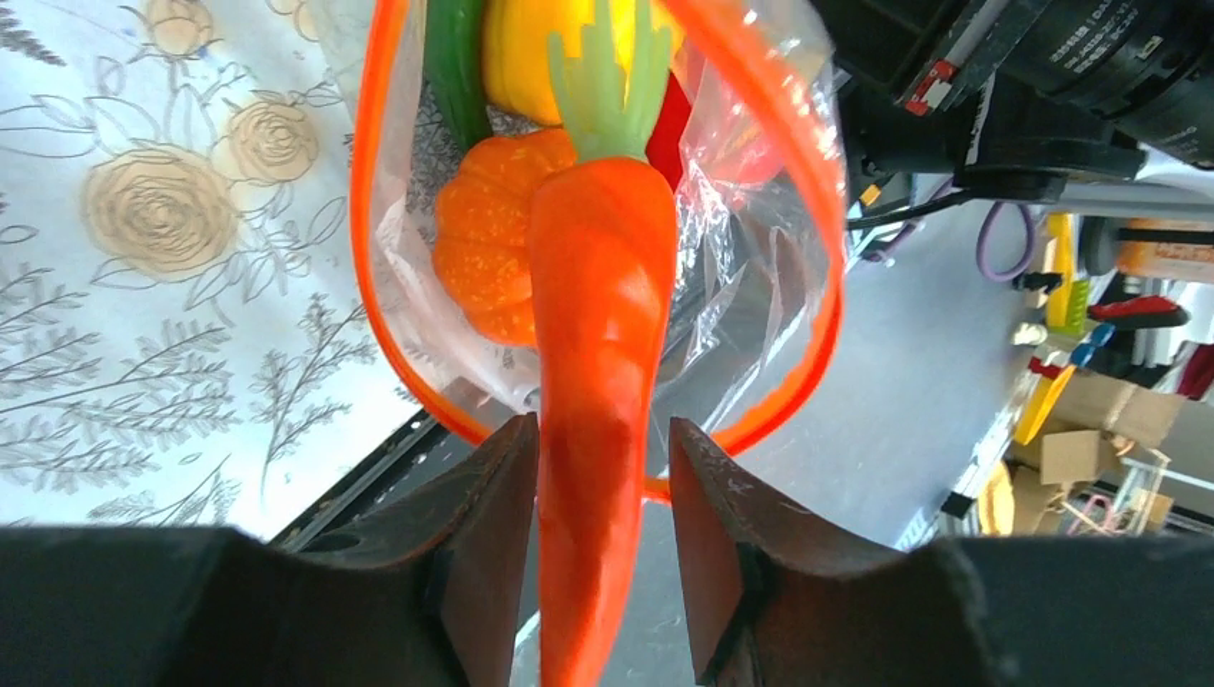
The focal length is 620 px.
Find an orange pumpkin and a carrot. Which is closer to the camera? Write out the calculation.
Orange pumpkin: pixel (483, 203), depth ≈ 21.3 cm
Carrot: pixel (604, 221), depth ≈ 14.1 cm
Depths: 14.1 < 21.3
Closer: carrot
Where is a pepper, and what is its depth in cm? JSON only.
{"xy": [524, 57], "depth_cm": 21.2}
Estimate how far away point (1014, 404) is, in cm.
75.5
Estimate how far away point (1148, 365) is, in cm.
114.5
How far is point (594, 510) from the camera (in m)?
0.141
